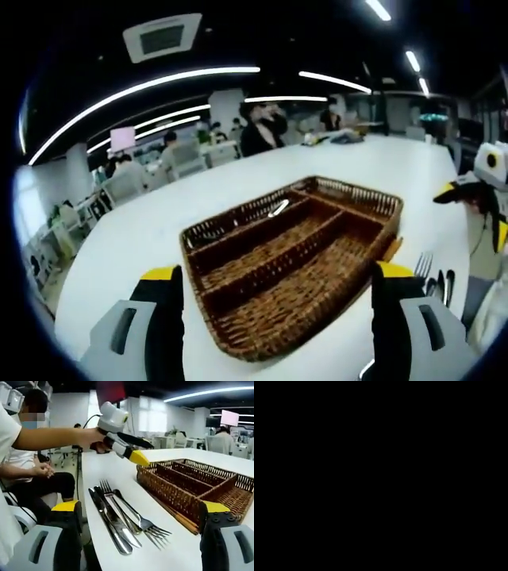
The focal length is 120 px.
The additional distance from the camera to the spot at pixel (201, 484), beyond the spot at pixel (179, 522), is forty-seven millimetres.
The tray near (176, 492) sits two hundred thirty-three millimetres from the camera.
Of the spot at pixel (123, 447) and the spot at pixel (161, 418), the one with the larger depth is the spot at pixel (161, 418).
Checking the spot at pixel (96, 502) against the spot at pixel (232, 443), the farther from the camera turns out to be the spot at pixel (232, 443).
